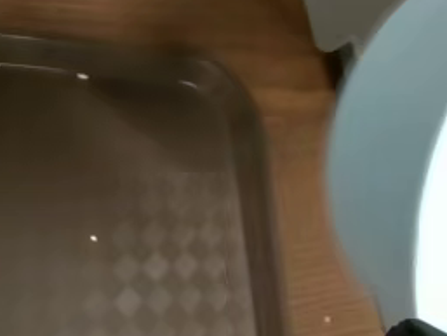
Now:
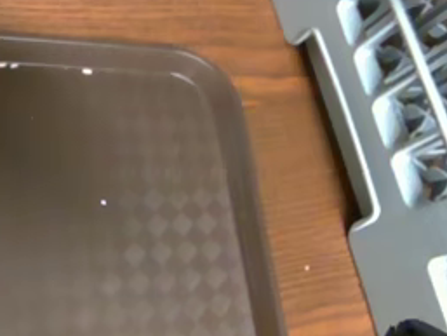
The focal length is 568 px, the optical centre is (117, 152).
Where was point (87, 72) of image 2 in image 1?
[83, 77]
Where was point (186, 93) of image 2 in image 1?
[199, 106]
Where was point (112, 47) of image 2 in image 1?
[113, 49]
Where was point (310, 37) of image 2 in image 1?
[347, 44]
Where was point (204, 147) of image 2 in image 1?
[216, 172]
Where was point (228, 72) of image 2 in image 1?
[248, 83]
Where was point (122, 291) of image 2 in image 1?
out of view
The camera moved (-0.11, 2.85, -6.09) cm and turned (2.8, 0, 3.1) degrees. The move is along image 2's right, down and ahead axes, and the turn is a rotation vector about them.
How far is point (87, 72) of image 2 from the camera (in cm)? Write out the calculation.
Match in image 1: (83, 77)
Lens distortion: small
Without the rotation = (83, 77) rotated by (-2.8, 0, -3.1) degrees = (80, 107)
Disparity in y = 107 - 72 = 35 px
Pixels from centre = 107 - 152 = -45 px
Depth = (focal length * move down - pixels from centre * move ahead) / disparity = (568 * 2.85 - (-45) * (-6.09)) / 35 = (1618.8 - 274.05) / 35 = 1344.75 / 35 = 38.4 cm
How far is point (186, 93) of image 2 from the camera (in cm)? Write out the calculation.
Match in image 1: (199, 106)
Lens distortion: small
Without the rotation = (199, 106) rotated by (-2.8, 0, -3.1) degrees = (197, 129)
Disparity in y = 129 - 93 = 36 px
Pixels from centre = 129 - 152 = -23 px
Depth = (focal length * move down - pixels from centre * move ahead) / disparity = (568 * 2.85 - (-23) * (-6.09)) / 36 = (1618.8 - 140.07) / 36 = 1478.73 / 36 = 41.1 cm
